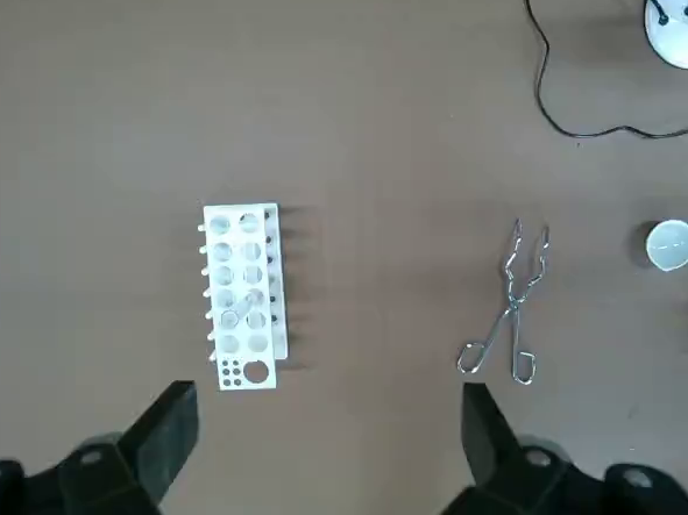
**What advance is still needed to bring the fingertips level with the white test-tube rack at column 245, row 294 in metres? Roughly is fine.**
0.37 m

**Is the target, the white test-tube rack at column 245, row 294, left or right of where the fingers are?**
left

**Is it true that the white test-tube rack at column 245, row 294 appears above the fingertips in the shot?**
yes

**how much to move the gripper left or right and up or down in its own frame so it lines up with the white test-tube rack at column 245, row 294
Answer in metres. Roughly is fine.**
left: 0.13 m and down: 0.06 m

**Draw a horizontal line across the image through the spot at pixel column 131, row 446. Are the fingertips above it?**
yes

